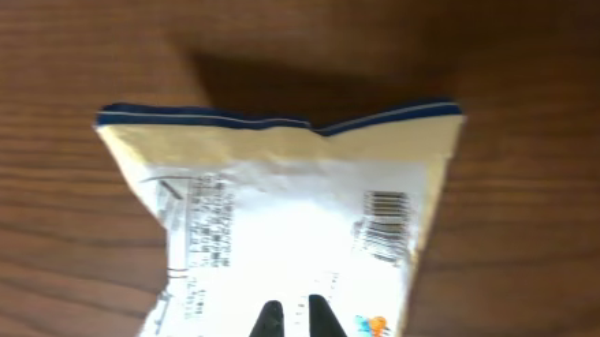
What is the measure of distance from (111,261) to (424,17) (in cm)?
19.0

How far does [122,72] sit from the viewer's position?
0.704 feet

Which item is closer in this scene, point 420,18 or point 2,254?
point 420,18

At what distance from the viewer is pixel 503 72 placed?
192mm

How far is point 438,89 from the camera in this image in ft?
0.64

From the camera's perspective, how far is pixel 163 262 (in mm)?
220

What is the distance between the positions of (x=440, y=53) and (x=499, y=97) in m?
0.03

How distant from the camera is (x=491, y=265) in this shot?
197 mm

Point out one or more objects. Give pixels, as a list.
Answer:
- snack bag (258, 231)

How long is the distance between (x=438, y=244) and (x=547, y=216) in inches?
1.85

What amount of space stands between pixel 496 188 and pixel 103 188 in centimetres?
18.6

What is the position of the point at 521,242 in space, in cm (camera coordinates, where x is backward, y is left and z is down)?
(-19.5, -9.6, 3.2)

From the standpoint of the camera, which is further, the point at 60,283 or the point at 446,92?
the point at 60,283

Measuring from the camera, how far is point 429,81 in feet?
0.64

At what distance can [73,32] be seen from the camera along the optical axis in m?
0.22

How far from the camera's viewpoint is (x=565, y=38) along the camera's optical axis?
18.8 centimetres

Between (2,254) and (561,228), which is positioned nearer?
(561,228)

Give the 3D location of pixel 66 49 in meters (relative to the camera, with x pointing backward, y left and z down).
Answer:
(-0.218, 0.117, -0.060)
